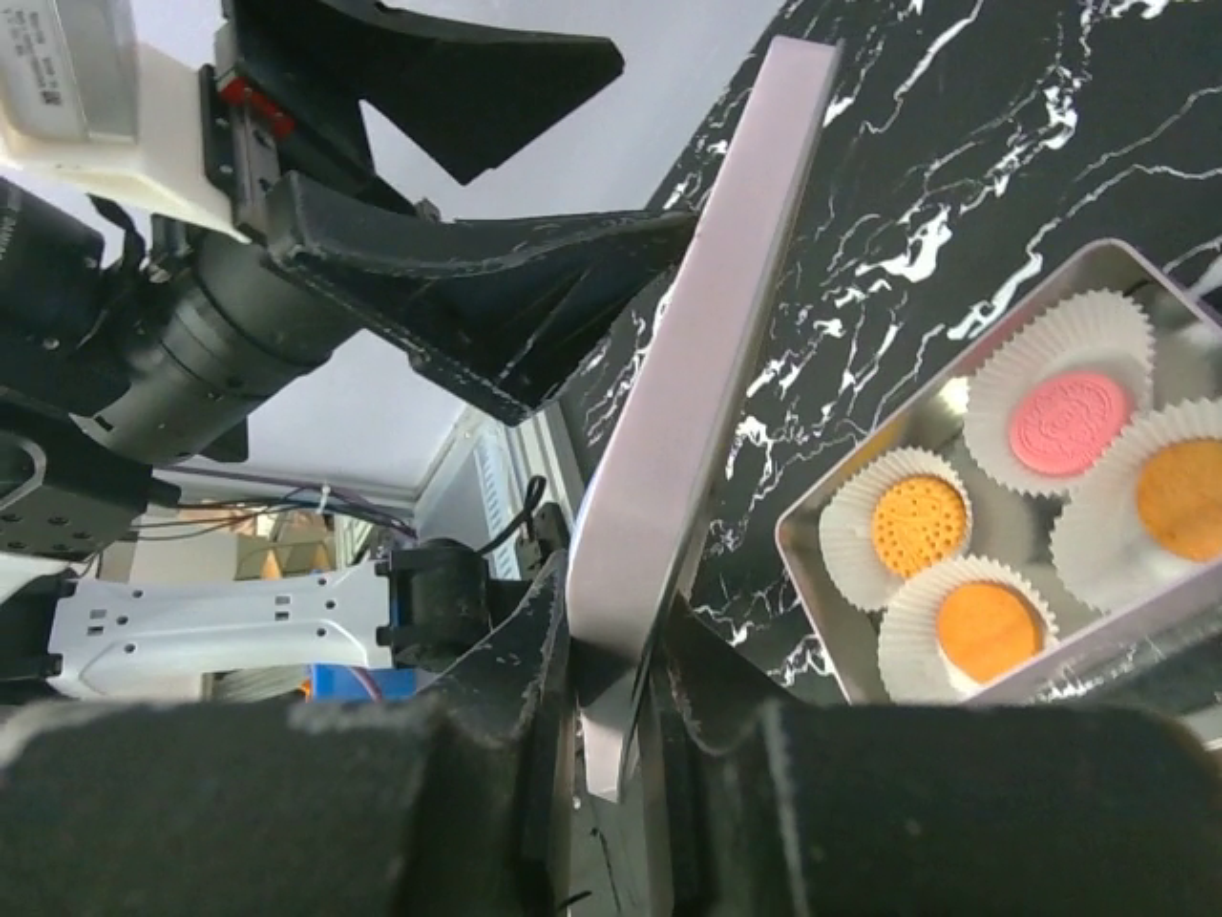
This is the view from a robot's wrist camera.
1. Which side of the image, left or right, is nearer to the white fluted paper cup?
Right
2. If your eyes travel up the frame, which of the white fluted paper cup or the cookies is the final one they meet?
The white fluted paper cup
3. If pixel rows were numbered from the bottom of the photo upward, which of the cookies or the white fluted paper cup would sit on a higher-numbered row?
The white fluted paper cup
